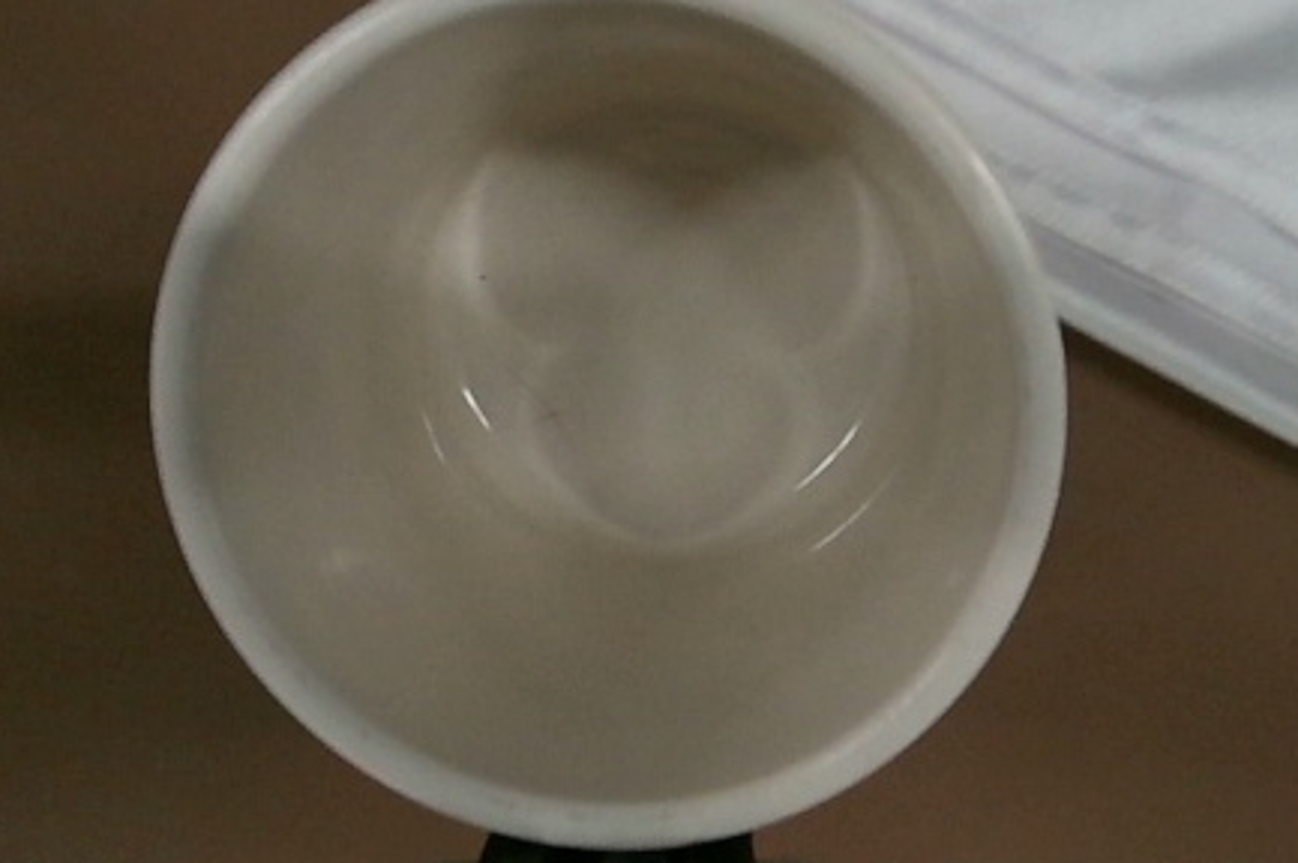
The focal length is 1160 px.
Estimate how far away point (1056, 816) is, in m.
0.288
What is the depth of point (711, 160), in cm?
19.3
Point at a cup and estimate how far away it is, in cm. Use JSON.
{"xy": [604, 388], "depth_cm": 20.3}
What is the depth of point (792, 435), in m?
0.202
